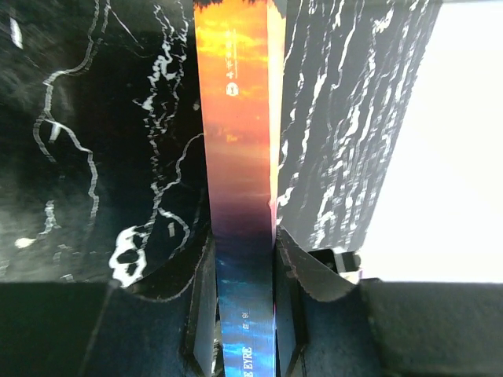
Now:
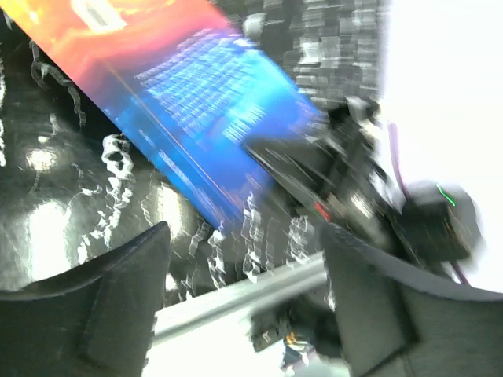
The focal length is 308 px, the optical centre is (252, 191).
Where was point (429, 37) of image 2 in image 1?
[452, 124]
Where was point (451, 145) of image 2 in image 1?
[448, 238]
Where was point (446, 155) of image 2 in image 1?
[441, 246]
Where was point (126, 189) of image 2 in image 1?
hidden
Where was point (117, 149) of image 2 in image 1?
[133, 246]
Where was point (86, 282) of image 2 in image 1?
on the gripper
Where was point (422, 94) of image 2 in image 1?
[431, 178]
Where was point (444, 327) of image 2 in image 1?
on the gripper
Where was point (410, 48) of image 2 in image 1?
[430, 128]
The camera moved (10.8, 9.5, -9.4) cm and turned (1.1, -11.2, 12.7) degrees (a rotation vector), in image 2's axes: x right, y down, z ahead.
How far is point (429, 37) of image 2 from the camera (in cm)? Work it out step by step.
In image 1: (452, 124)
Lens distortion: small
Corrected for the turn = (452, 124) rotated by (-1.1, 11.2, -12.7) degrees = (525, 64)
Parallax in x = 525 - 429 = 96 px
Pixels from centre = 525 - 252 = 273 px
Depth = (focal length * move right - pixels from centre * move ahead) / parallax = (308 * 10.8 - 273 * (-9.4)) / 96 = (3326.4 - (-2566.2)) / 96 = 5892.6 / 96 = 61.4 cm
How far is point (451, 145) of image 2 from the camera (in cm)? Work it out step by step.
In image 1: (448, 238)
Lens distortion: small
Corrected for the turn = (448, 238) rotated by (-1.1, 11.2, -12.7) degrees = (554, 193)
Parallax in x = 554 - 451 = 103 px
Pixels from centre = 554 - 252 = 302 px
Depth = (focal length * move right - pixels from centre * move ahead) / parallax = (308 * 10.8 - 302 * (-9.4)) / 103 = (3326.4 - (-2838.8)) / 103 = 6165.2 / 103 = 59.9 cm
